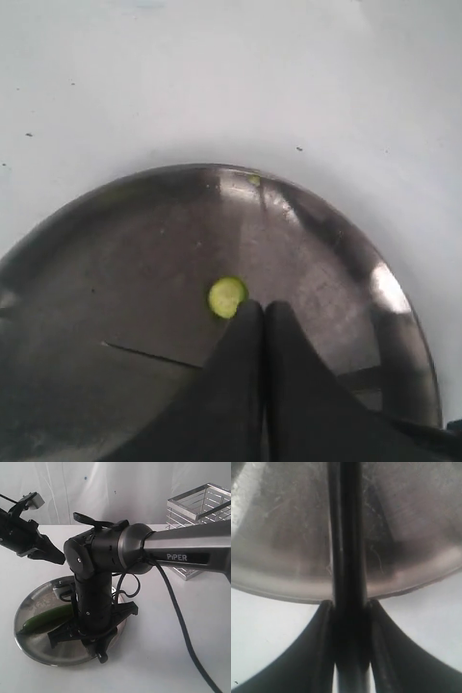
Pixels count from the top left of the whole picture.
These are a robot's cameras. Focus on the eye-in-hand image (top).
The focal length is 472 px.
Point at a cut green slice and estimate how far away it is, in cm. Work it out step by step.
Pixel: (227, 297)
Edges: (213, 314), (238, 279)
Span in the image = √((238 − 213)² + (314 − 279)²) = 43 px
Actual span ≈ 2.4 cm
Depth = focal length × actual span / span in the image = 472 × 2.4 / 43 = 26.3 cm
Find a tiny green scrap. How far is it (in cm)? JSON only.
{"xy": [254, 178], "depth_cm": 29.5}
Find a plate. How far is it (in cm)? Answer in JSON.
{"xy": [144, 231], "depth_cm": 26.2}
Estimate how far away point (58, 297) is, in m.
0.233
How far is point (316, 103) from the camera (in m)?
0.354
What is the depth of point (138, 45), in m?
0.303
